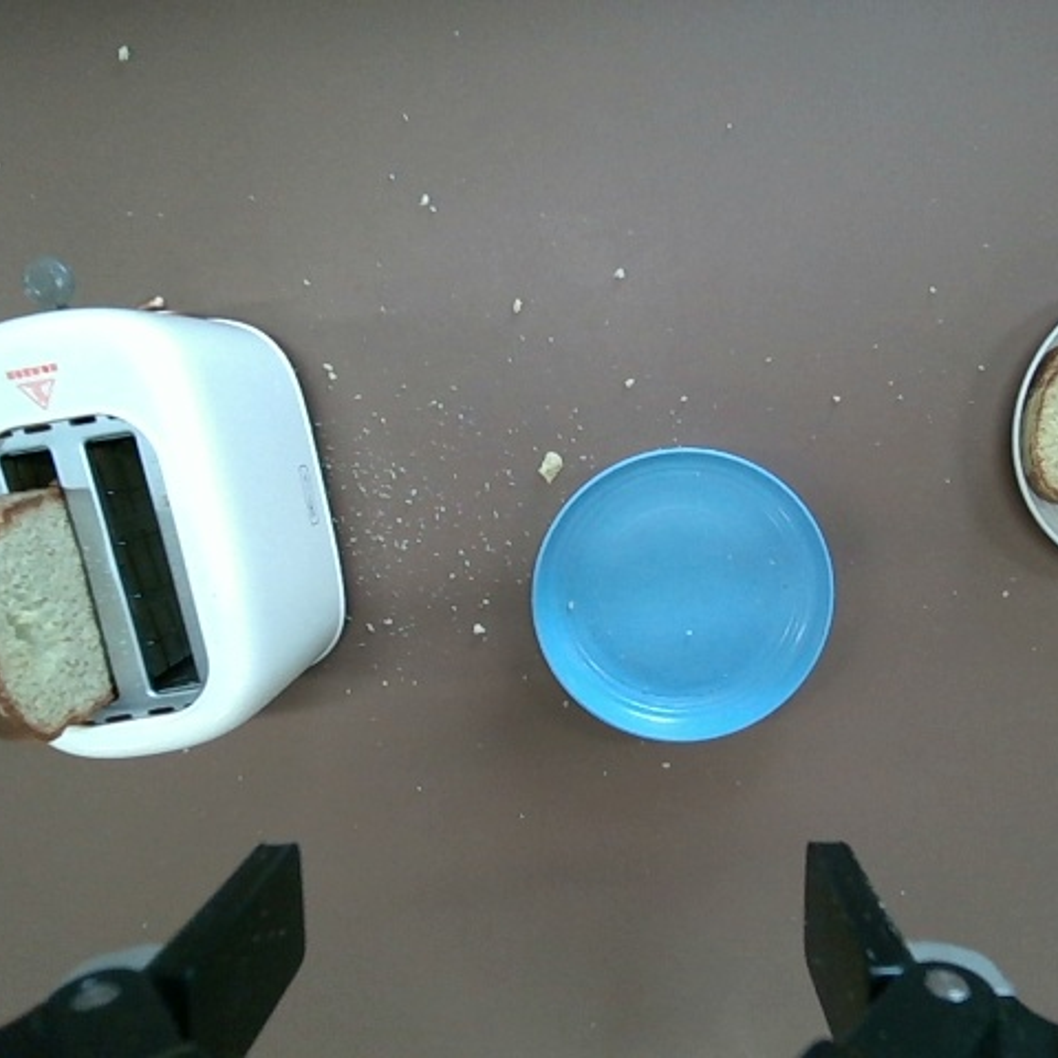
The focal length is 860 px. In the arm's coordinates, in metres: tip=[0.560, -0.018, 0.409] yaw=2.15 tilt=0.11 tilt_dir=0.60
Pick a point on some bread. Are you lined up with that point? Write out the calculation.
Bread: pixel (14, 622)
Spot straight below the gripper: (593, 512)
Error right in the picture ≈ -0.247 m
Error up in the picture ≈ -0.008 m
Picture right, in the arm's axes = (cos(yaw), sin(yaw)) = (cos(2.15), sin(2.15)) = (-0.547, 0.837)
Picture up, in the arm's axes = (-sin(yaw), cos(yaw)) = (-0.837, -0.547)
Move = error right * picture right + error up * picture up = -0.247 * (-0.547, 0.837) + (-0.008) * (-0.837, -0.547) = (0.142, -0.202) m
Goal = tip + move = (0.560, -0.018) + (0.142, -0.202) = (0.702, -0.220) m
Length of the move = sqrt(0.142^2 + (-0.202)^2) = 0.247 m
Lined up (within 0.02 m)? 0.247 >= 0.02, so no
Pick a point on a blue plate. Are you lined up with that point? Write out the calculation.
Blue plate: pixel (684, 574)
Spot straight below the gripper: (593, 512)
Error right in the picture ≈ 0.060 m
Error up in the picture ≈ -0.045 m
Picture right, in the arm's axes = (cos(yaw), sin(yaw)) = (cos(2.15), sin(2.15)) = (-0.547, 0.837)
Picture up, in the arm's axes = (-sin(yaw), cos(yaw)) = (-0.837, -0.547)
Move = error right * picture right + error up * picture up = 0.060 * (-0.547, 0.837) + (-0.045) * (-0.837, -0.547) = (0.005, 0.075) m
Goal = tip + move = (0.560, -0.018) + (0.005, 0.075) = (0.565, 0.057) m
Length of the move = sqrt(0.005^2 + 0.075^2) = 0.075 m
Lined up (within 0.02 m)? 0.075 >= 0.02, so no
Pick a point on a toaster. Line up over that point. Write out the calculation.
Toaster: pixel (166, 419)
Spot straight below the gripper: (593, 512)
Error right in the picture ≈ -0.197 m
Error up in the picture ≈ 0.074 m
Picture right, in the arm's axes = (cos(yaw), sin(yaw)) = (cos(2.15), sin(2.15)) = (-0.547, 0.837)
Picture up, in the arm's axes = (-sin(yaw), cos(yaw)) = (-0.837, -0.547)
Move = error right * picture right + error up * picture up = -0.197 * (-0.547, 0.837) + 0.074 * (-0.837, -0.547) = (0.046, -0.205) m
Goal = tip + move = (0.560, -0.018) + (0.046, -0.205) = (0.606, -0.223) m
Length of the move = sqrt(0.046^2 + (-0.205)^2) = 0.210 m
Lined up to begin with (within 0.02 m)? 0.210 >= 0.02, so no
